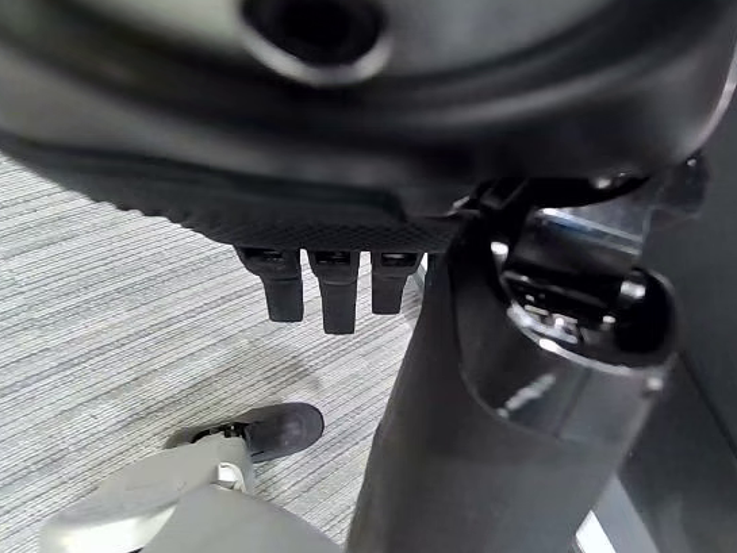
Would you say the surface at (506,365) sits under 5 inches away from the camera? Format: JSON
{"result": true}
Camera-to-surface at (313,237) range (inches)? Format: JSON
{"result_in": 3}
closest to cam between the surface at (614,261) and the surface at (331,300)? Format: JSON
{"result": "surface at (614,261)"}
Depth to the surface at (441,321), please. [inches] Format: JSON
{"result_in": 3}
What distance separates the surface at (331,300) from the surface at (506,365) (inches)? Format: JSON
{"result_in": 4}
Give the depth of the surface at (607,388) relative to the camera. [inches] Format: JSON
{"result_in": 2}
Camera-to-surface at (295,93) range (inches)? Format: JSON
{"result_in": 2}
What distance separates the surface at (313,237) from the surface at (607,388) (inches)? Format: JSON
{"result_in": 2}
